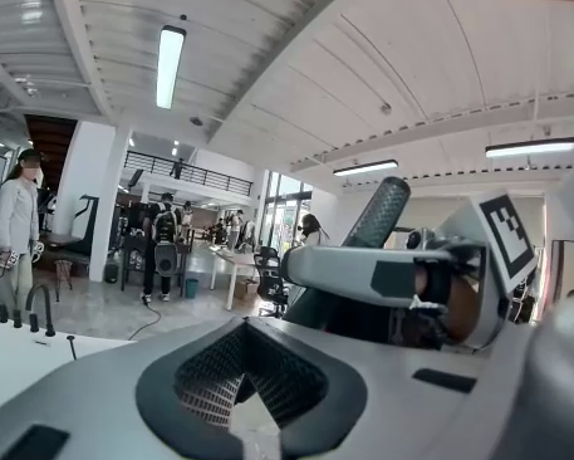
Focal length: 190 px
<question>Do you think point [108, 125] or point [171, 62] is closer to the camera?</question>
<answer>Point [171, 62].</answer>
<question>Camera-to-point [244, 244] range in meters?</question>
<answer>5.28 metres.</answer>
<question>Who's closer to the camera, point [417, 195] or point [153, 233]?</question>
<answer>Point [153, 233].</answer>
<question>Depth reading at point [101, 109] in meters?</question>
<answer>1.64 metres.</answer>
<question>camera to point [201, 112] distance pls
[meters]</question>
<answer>2.25 metres.</answer>
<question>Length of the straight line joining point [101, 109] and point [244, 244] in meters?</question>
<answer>4.50 metres.</answer>
